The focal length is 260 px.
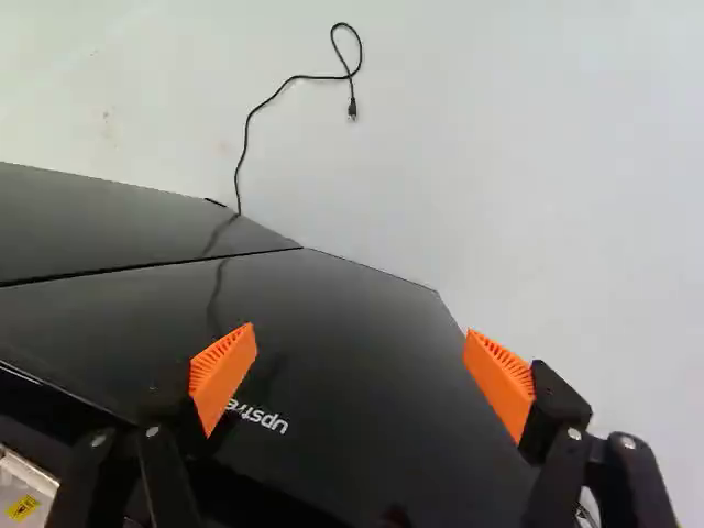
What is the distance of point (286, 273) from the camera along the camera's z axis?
0.50 metres

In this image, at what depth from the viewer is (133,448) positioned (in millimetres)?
102

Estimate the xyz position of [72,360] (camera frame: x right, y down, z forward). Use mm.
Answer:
(-185, 53, 161)

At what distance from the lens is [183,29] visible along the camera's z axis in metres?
0.89

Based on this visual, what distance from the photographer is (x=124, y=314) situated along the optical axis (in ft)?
0.73

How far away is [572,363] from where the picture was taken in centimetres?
86.3

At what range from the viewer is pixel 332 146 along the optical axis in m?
0.87

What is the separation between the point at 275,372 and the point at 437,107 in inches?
35.66

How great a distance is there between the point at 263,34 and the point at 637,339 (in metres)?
1.57

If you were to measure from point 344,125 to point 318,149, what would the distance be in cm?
11.3

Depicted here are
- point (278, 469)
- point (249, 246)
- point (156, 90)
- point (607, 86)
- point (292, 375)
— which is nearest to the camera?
point (278, 469)

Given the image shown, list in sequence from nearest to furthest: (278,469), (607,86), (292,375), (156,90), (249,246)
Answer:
1. (278,469)
2. (292,375)
3. (249,246)
4. (607,86)
5. (156,90)

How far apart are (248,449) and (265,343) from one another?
11.0 cm

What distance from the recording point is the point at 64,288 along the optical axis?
0.22 meters

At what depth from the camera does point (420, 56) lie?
0.80 metres

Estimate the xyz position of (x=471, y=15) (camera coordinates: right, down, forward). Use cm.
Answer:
(32.4, -78.0, 76.9)

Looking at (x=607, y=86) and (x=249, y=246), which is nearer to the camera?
(x=249, y=246)

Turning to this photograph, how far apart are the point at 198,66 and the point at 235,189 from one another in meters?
0.44

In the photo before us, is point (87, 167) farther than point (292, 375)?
Yes

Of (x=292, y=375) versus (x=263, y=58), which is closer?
(x=292, y=375)

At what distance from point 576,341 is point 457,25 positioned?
3.468ft

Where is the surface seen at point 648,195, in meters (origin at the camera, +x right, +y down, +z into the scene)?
(0.862, -0.245, 0.773)

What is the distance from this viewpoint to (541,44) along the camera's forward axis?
75.5 centimetres
